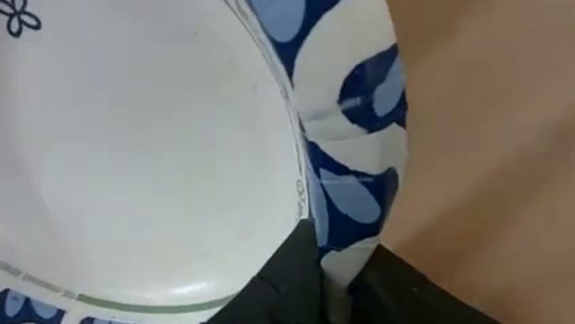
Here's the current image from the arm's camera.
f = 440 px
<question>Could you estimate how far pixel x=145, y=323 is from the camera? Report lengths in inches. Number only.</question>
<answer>6.6</answer>
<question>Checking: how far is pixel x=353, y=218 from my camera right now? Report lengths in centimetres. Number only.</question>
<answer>7.7</answer>
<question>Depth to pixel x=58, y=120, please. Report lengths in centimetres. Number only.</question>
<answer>13.9</answer>
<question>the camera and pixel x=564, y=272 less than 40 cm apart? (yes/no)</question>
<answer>yes</answer>
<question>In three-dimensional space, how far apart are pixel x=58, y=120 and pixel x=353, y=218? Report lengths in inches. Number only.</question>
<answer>4.2</answer>
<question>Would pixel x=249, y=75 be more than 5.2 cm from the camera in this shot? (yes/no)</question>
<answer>yes</answer>
